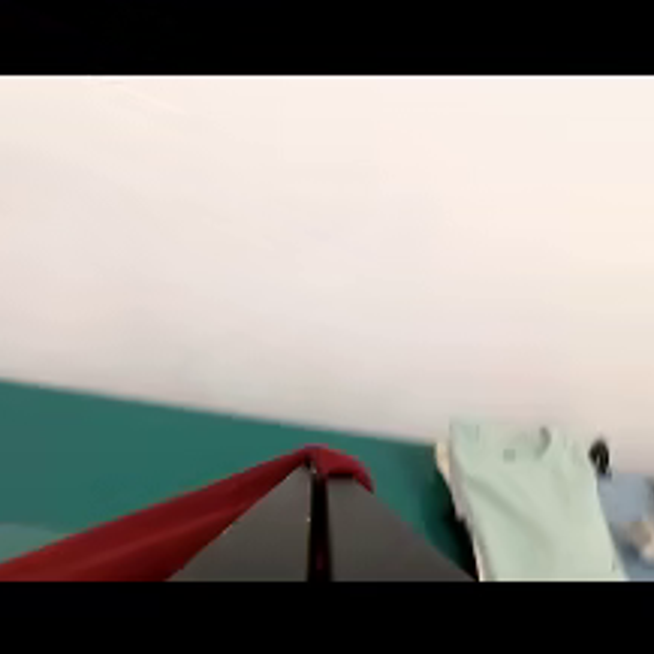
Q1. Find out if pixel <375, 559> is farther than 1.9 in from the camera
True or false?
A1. true

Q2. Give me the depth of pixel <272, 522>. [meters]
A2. approximately 0.121 m

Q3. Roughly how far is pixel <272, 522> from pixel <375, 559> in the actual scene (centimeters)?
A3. approximately 2.2 cm

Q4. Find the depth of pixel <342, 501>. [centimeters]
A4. approximately 13.3 cm

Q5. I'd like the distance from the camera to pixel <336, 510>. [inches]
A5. approximately 5.1 in

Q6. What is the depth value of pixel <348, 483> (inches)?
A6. approximately 5.6 in

